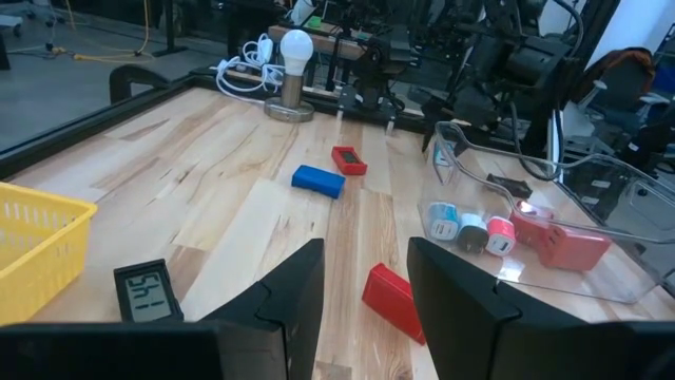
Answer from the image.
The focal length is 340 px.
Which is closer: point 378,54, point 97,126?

point 97,126

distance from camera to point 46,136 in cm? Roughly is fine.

about 39 cm

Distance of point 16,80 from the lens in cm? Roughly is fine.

about 286 cm

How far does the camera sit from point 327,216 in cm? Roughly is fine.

about 39 cm

